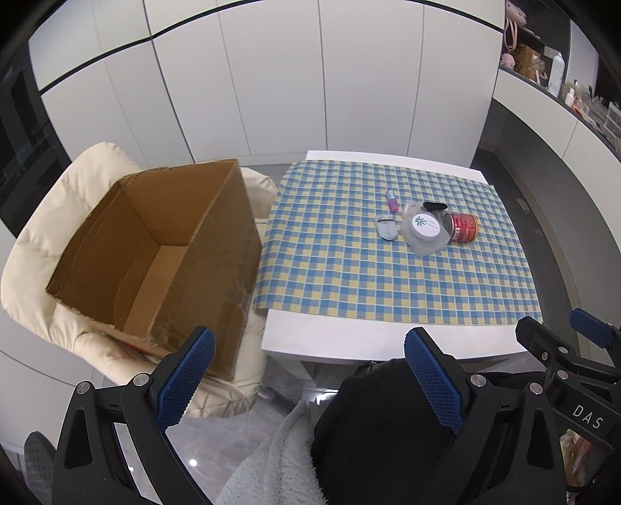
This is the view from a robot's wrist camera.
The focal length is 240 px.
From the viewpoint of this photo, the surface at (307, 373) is 580 mm away.
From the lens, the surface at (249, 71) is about 885 mm away.
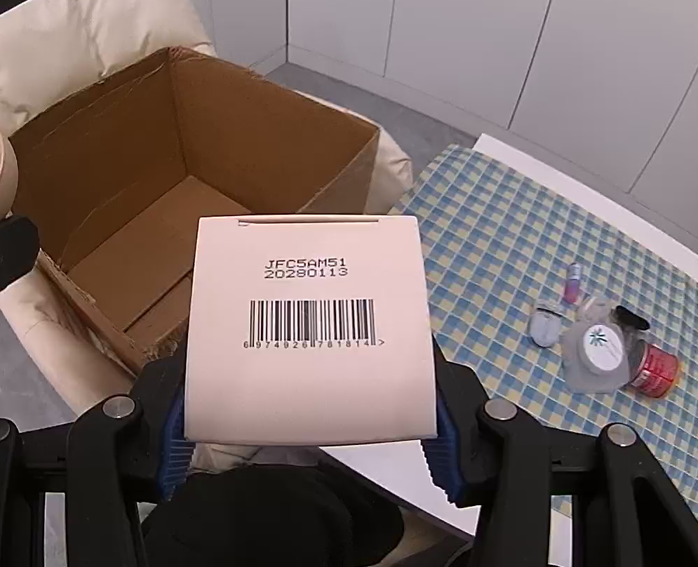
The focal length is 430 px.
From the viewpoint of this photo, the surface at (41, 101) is 434 mm away.
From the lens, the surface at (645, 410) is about 425 mm away.
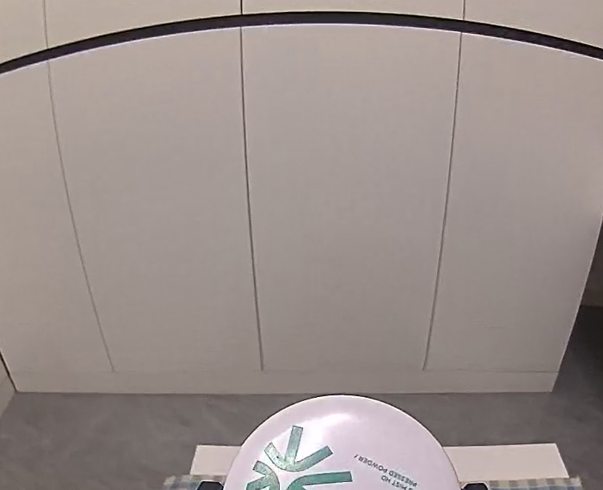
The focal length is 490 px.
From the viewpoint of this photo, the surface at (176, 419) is 1338 mm away.
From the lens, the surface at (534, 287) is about 1235 mm away.
